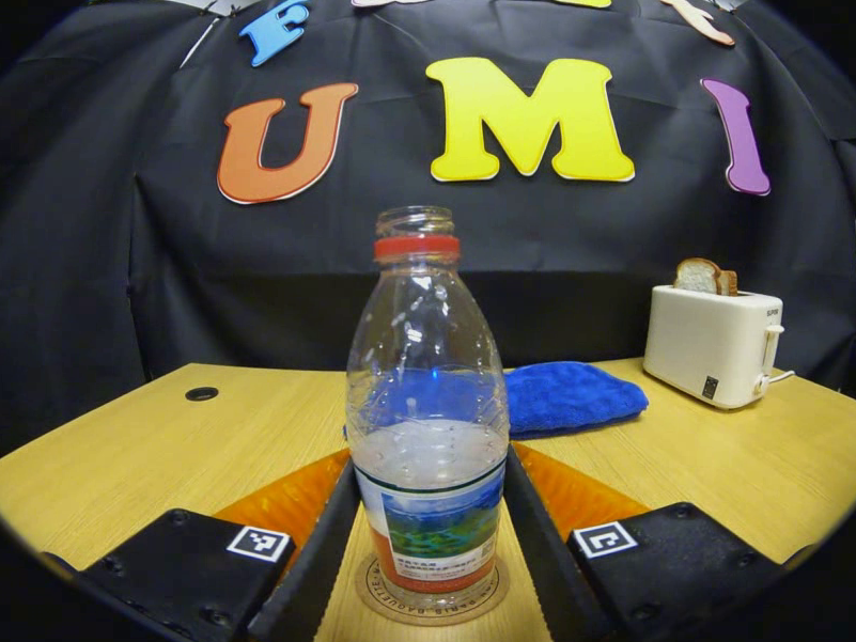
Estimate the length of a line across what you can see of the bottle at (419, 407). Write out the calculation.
True span: about 5.4 cm
Endpoints: (346, 407), (507, 407)
Span in pixels = 507 - 346 = 161 px
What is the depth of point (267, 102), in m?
0.493
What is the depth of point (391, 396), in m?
0.100
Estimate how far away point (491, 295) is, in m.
0.485
